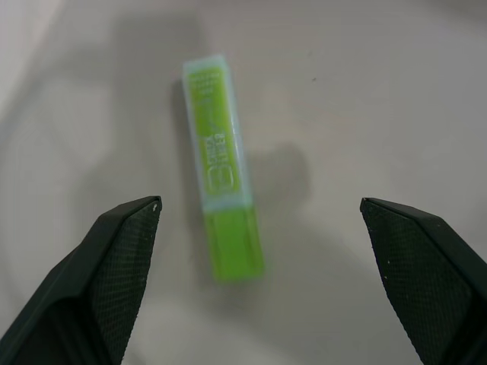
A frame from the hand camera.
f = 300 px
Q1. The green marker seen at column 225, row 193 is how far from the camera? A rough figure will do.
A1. 6 inches.

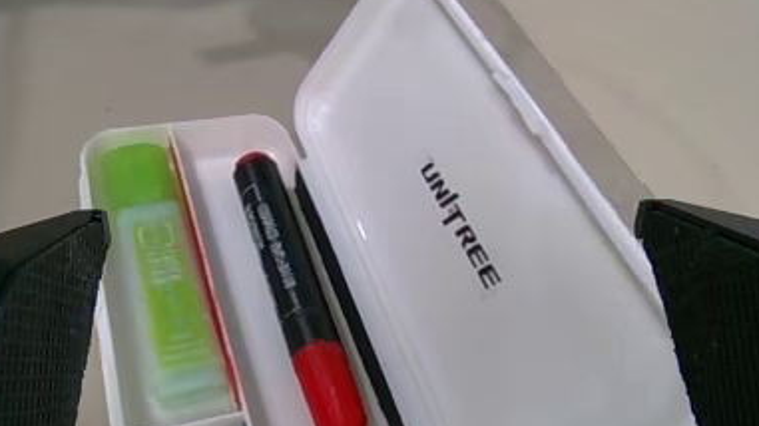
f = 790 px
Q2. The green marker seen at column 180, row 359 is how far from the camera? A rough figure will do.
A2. 10 inches.

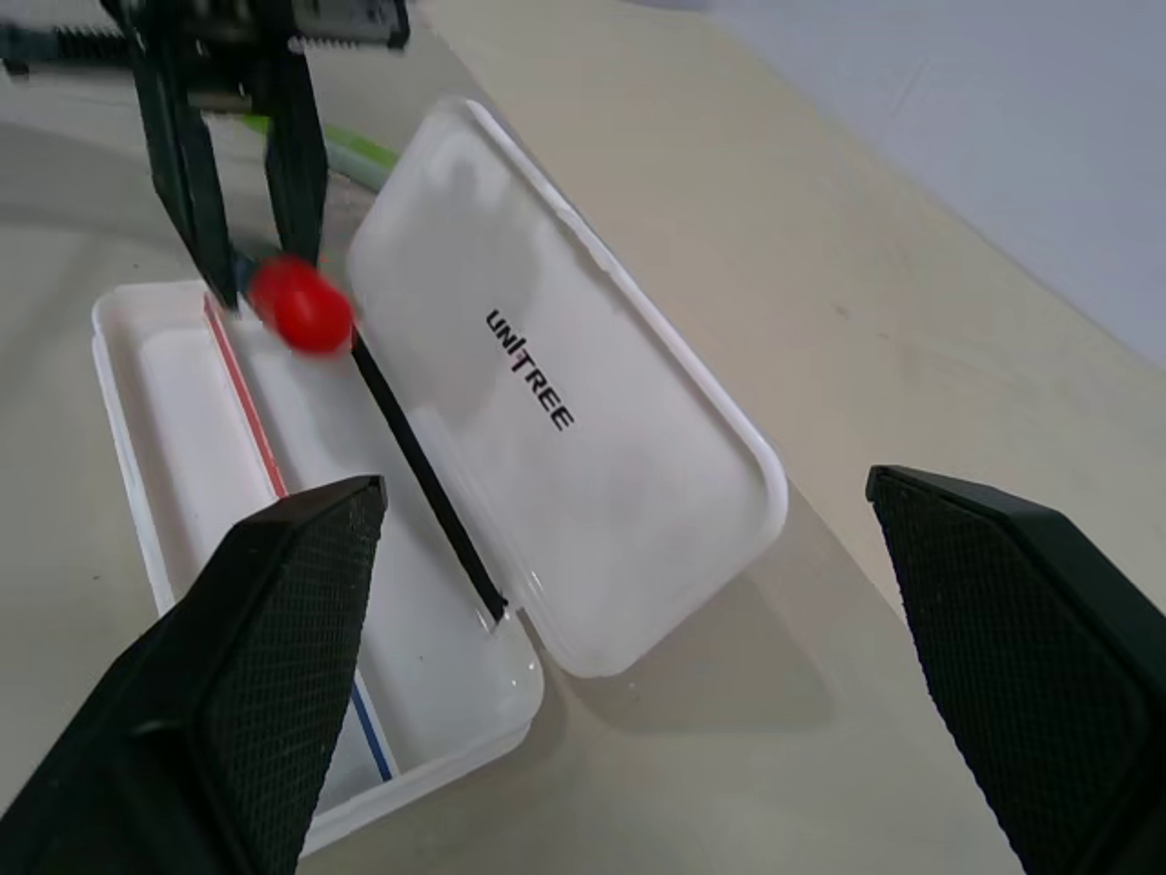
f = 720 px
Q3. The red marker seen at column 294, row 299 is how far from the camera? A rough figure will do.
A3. 8 inches.

